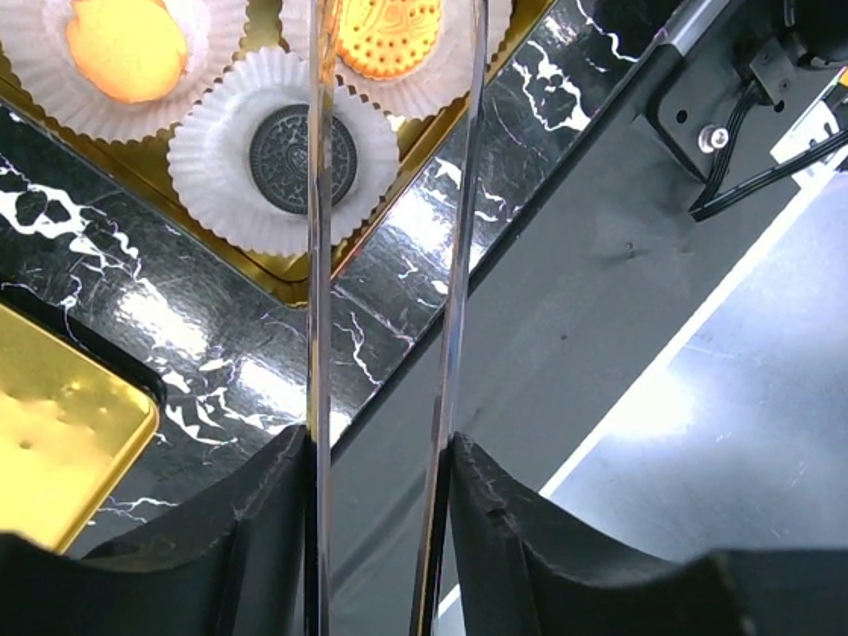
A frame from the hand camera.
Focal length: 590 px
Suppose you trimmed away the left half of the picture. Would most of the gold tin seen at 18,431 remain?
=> no
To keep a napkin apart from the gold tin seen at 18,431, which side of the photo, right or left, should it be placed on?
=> right
